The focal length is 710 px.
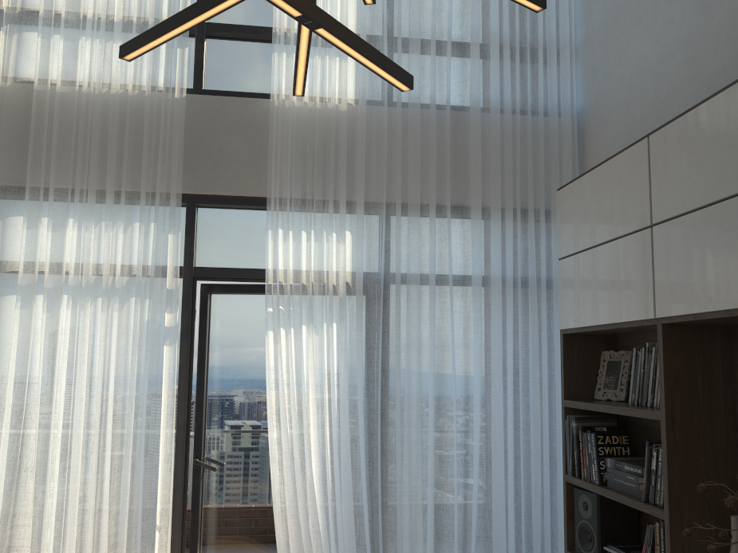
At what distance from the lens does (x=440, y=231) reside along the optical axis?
169 inches

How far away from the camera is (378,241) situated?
4.11m

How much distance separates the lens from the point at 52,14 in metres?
4.06

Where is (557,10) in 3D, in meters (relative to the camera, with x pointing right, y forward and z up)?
(1.21, 4.56, 1.72)

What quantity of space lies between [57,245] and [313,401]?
1.65m

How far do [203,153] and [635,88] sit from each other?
2481 mm

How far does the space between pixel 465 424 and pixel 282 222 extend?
161 centimetres

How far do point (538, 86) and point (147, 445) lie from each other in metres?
3.14

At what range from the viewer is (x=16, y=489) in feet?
12.5

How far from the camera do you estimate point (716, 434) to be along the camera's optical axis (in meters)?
2.87

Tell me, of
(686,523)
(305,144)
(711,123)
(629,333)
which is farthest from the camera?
(305,144)

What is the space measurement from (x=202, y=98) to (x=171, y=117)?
23cm

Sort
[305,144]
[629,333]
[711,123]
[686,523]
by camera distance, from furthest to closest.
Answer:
[305,144], [629,333], [686,523], [711,123]

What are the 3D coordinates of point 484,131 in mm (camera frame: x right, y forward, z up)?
(716, 4375, 896)

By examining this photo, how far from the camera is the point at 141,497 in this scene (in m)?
3.79

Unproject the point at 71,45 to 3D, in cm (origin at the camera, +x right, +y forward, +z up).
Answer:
(-169, 403, 132)

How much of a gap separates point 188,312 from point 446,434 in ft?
5.45

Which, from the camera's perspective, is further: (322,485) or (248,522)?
(248,522)

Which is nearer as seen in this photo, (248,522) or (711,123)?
(711,123)

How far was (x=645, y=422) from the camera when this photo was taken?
11.8ft

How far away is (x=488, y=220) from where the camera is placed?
4262 millimetres

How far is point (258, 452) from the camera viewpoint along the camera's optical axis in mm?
4322

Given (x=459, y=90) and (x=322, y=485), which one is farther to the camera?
(x=459, y=90)
